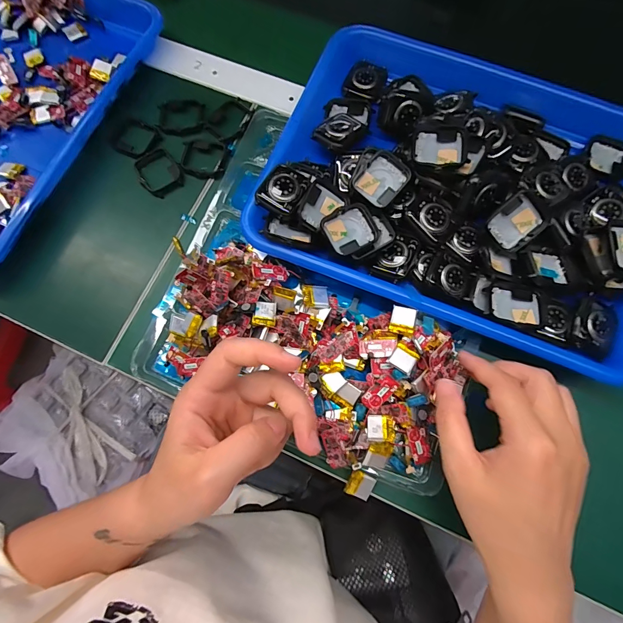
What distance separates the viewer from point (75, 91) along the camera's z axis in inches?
13.62

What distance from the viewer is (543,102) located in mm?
338

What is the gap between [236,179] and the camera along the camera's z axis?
33.3 centimetres

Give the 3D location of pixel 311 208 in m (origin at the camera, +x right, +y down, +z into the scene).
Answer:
(0.000, -0.084, 0.288)

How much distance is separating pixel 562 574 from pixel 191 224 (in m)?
0.368

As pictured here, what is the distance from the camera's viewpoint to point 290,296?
0.283 m

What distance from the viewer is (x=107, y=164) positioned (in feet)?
1.162

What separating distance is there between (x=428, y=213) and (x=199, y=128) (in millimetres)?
246

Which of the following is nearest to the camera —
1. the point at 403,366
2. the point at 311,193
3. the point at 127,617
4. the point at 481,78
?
the point at 127,617

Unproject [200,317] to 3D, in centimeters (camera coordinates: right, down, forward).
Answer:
(-8.6, 0.5, 27.6)

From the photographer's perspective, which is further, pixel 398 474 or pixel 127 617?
pixel 398 474

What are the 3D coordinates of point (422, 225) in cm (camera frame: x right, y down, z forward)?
(8.9, -6.9, 28.3)

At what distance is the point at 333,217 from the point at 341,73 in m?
0.160

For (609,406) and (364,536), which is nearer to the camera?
(609,406)

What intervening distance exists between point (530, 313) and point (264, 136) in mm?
288

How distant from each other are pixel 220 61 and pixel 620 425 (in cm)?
50.6

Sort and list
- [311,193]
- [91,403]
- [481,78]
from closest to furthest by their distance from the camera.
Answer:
[311,193] → [481,78] → [91,403]

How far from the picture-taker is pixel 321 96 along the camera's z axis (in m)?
0.328

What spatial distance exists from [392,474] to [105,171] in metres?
0.386

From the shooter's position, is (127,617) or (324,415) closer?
(127,617)

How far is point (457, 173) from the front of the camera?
28.5 centimetres

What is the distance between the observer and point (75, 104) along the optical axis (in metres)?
0.345

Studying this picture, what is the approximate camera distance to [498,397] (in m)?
0.220
